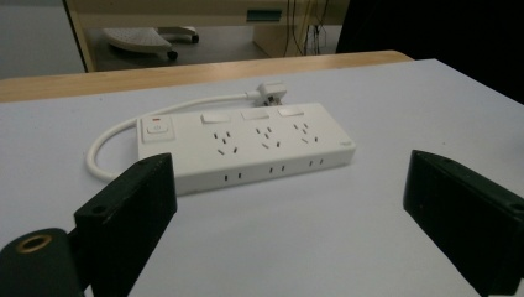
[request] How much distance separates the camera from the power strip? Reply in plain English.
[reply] Somewhere near 25.7 centimetres.
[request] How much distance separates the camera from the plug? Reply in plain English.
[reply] Somewhere near 33.1 centimetres.
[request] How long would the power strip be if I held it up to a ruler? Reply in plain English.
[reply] I'd guess 21.2 centimetres.
